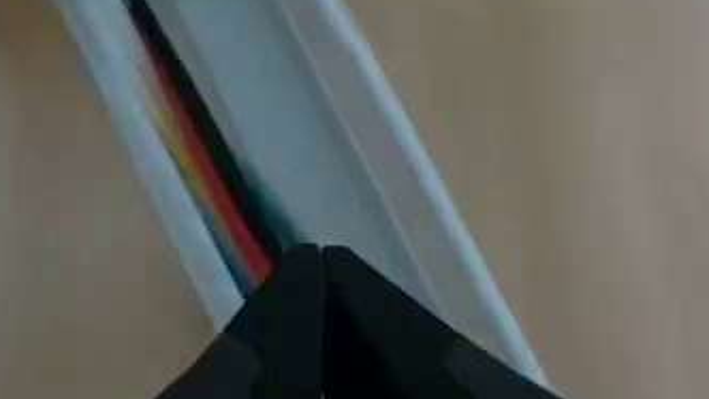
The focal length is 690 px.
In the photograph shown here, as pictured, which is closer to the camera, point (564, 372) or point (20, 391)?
point (20, 391)

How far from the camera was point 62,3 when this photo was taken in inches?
6.97

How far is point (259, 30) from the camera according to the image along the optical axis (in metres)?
0.190

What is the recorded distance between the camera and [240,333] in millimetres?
75

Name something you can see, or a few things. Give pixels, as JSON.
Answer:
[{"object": "cables", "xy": [208, 165]}]

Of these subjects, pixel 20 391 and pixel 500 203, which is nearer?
pixel 20 391

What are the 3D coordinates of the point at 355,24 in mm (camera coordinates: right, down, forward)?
(0, -50, 198)

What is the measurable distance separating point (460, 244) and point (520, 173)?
0.091ft

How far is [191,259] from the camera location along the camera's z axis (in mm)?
175

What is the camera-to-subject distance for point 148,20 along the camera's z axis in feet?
0.600

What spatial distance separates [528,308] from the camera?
197mm

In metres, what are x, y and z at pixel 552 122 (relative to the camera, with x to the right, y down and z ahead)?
(0.056, -0.023, 0.210)

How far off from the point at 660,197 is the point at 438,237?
0.069 m

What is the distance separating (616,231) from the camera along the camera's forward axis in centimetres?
20.8

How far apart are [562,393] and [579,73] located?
92 millimetres

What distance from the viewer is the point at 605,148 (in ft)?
0.696

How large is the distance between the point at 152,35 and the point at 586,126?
0.418 ft

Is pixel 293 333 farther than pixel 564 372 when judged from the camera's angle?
No
